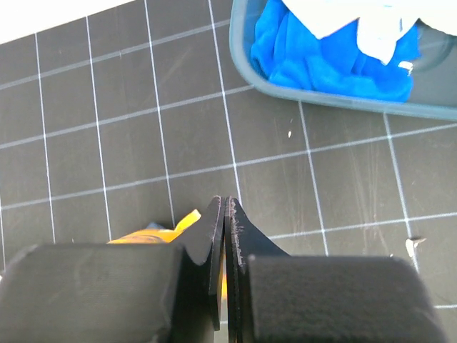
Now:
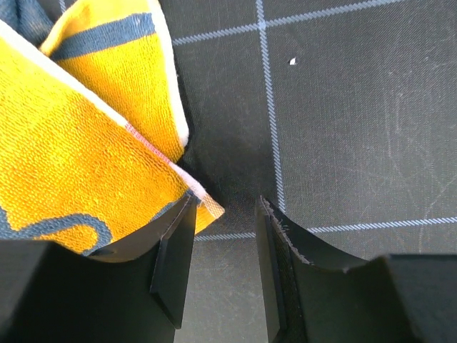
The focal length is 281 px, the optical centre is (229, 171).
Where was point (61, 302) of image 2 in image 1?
on the gripper
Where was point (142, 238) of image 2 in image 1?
on the gripper
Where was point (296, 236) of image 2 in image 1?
on the gripper
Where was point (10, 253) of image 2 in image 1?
on the gripper
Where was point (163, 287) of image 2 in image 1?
on the gripper
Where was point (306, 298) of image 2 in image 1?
on the gripper
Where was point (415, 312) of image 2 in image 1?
on the gripper
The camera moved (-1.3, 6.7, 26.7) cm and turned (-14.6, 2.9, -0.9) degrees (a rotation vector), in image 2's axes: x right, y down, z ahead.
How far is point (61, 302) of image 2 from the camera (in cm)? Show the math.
Same point in image 1: it moves with the camera, so can't triangulate
Estimated depth: about 3.9 cm
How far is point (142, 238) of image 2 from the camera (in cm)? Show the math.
Same point in image 1: it moves with the camera, so can't triangulate
Estimated depth: about 8.7 cm
